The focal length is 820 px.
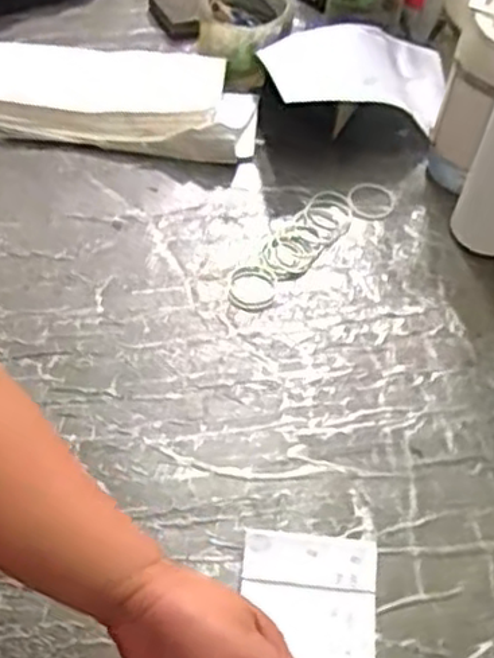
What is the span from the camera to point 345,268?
2.395 feet

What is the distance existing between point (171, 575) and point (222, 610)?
0.107 feet

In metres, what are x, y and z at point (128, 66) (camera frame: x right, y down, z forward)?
(-0.114, -0.246, 0.811)

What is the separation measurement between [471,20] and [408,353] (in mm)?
261

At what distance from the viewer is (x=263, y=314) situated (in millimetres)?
690

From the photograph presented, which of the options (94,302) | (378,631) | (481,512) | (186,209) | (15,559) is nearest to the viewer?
(15,559)

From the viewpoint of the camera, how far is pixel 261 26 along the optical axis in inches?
31.71

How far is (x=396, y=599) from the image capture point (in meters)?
0.55

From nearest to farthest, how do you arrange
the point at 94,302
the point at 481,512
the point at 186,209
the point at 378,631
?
the point at 378,631, the point at 481,512, the point at 94,302, the point at 186,209

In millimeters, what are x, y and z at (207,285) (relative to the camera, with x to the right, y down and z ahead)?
(-34, -35, 705)

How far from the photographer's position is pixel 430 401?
25.58 inches

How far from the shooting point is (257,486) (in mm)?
596

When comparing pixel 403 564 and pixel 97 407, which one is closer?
pixel 403 564

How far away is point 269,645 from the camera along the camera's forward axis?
42.0 centimetres

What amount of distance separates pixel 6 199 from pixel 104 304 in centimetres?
14.8

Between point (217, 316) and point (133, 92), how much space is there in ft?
0.81

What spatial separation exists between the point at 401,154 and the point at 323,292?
0.18 meters

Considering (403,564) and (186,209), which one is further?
(186,209)

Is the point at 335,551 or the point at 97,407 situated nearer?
the point at 335,551

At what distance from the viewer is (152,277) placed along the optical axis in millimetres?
707

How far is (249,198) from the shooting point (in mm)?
771

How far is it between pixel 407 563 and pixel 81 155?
46.9cm

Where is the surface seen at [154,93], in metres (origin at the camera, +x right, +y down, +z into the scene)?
(-0.087, -0.216, 0.789)
